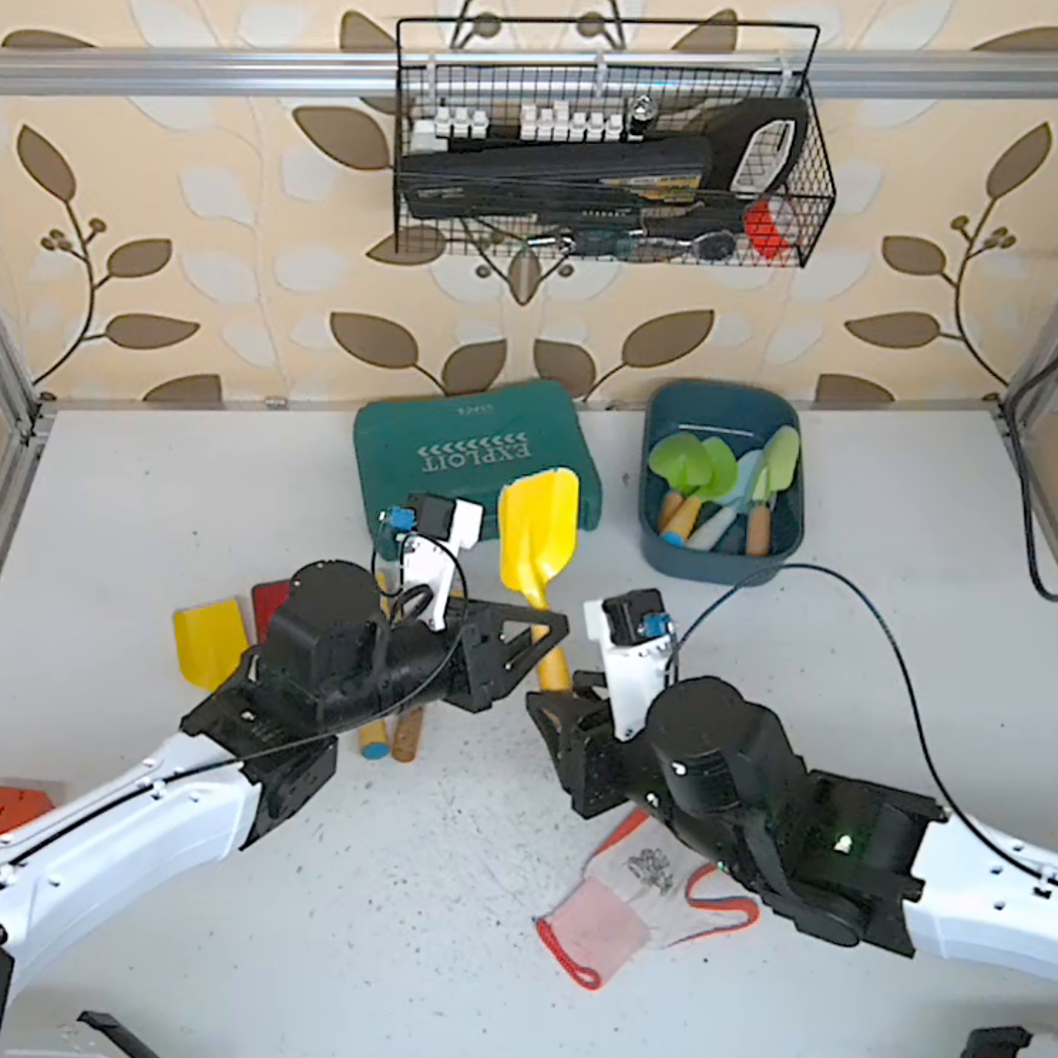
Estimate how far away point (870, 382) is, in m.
1.241
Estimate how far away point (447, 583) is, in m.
0.705
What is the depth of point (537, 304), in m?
1.159
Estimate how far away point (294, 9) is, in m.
0.908
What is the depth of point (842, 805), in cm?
58.4
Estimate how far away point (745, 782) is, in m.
0.561
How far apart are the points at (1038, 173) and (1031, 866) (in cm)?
77.2
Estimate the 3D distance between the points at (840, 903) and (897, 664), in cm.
16.0
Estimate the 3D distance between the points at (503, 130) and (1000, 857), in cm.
63.1
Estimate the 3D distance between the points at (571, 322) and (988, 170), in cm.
43.7
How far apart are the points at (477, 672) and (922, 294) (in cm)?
74.8
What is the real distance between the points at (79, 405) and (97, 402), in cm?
2.3
